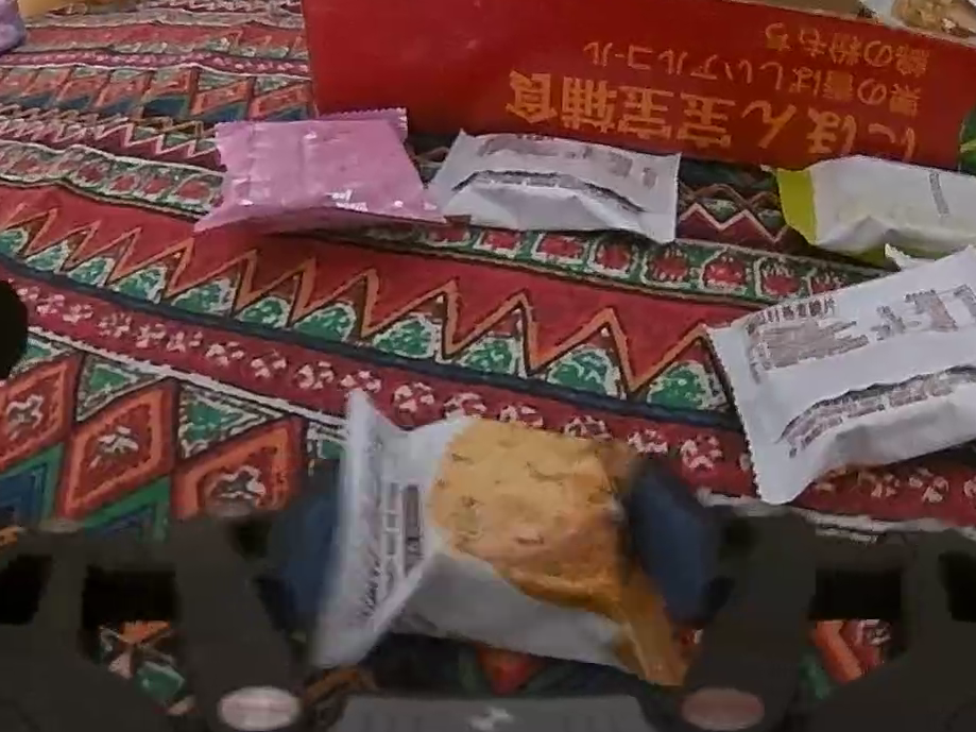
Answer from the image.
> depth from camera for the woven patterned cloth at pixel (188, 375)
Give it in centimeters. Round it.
20 cm.
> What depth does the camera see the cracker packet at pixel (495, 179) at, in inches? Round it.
10 in.
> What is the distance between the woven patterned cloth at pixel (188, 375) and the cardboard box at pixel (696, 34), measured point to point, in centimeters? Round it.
20 cm.
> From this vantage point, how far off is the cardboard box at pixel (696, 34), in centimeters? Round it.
26 cm.
